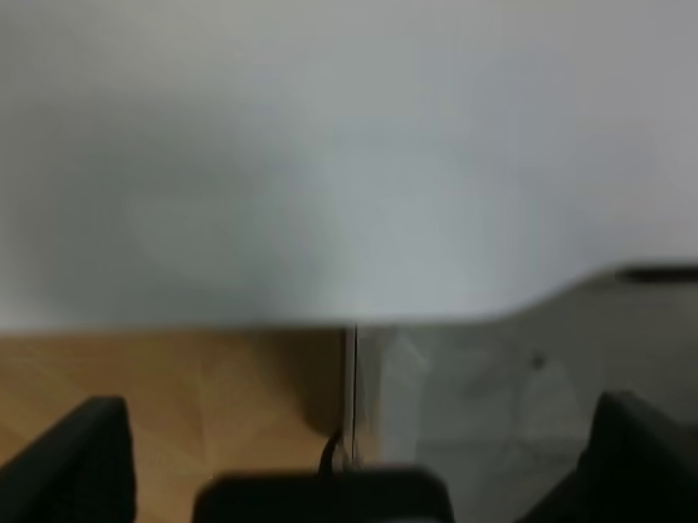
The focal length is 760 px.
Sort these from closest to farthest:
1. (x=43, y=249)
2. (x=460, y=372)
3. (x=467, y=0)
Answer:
(x=467, y=0) → (x=43, y=249) → (x=460, y=372)

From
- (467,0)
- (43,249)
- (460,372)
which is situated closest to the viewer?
(467,0)

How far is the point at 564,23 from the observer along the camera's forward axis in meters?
0.257

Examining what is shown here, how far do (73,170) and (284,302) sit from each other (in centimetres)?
9.8

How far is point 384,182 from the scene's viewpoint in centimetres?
29.1

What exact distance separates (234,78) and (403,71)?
0.191ft

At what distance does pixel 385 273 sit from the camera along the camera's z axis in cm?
31.4

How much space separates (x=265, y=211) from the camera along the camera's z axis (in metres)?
0.297

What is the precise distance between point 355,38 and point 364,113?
0.091 feet

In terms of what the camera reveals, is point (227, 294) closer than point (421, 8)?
No

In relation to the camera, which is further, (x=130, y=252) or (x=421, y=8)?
(x=130, y=252)

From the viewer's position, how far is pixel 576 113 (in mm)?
278

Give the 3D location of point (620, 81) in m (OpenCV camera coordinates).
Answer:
(0.095, -0.063, 0.271)

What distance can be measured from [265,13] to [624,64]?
4.87 inches

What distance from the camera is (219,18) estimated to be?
25.1 centimetres

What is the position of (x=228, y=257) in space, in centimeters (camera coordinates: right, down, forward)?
(-4.9, -0.2, 30.8)

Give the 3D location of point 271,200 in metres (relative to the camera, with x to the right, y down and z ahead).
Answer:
(-0.030, -0.024, 0.294)

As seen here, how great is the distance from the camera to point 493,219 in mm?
302

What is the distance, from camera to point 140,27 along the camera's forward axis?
0.825 feet

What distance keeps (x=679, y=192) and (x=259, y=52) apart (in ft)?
0.548

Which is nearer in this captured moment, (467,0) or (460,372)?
(467,0)

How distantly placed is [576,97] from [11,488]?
237 mm

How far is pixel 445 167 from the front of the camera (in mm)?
288
